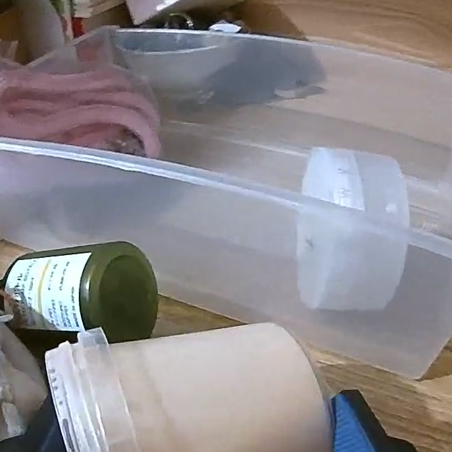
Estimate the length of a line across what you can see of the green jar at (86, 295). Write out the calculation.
Physical span ≈ 5.4 cm
Endpoints: (19, 304), (157, 286)
Span in the image = sqrt((157 - 19)^2 + (304 - 286)^2) = 139 px
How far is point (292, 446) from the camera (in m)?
0.103
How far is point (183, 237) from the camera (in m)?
0.165
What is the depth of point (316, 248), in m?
0.137
